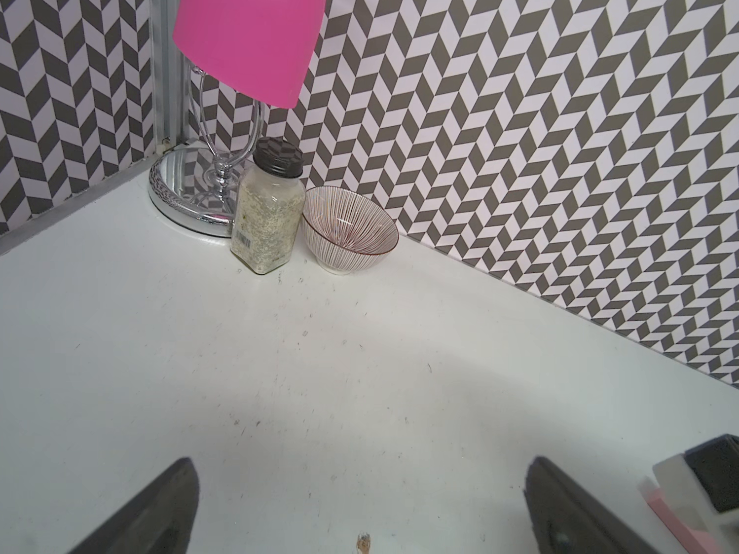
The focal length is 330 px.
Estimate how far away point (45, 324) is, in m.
0.24
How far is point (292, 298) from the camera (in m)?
0.34
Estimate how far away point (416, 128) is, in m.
0.44
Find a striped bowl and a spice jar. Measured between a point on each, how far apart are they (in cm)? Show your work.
Striped bowl: at (350, 230), depth ~ 41.2 cm
Spice jar: at (271, 195), depth ~ 28.6 cm
Gap in the image plane ~ 6.8 cm
Depth gap = 41.2 - 28.6 = 12.6 cm
Distance = sqrt(gap in the image plane**2 + depth gap**2) = sqrt(6.8**2 + 12.6**2) = 14.3 cm
